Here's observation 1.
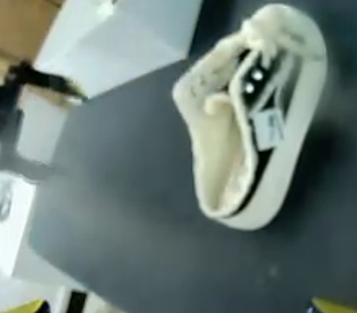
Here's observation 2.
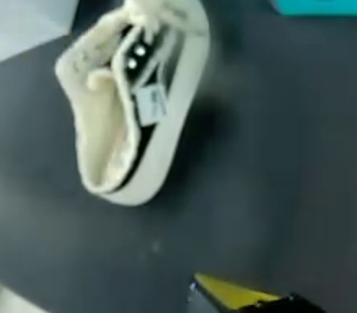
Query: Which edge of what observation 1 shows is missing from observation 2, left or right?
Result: Left.
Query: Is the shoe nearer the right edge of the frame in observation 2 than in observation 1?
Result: No.
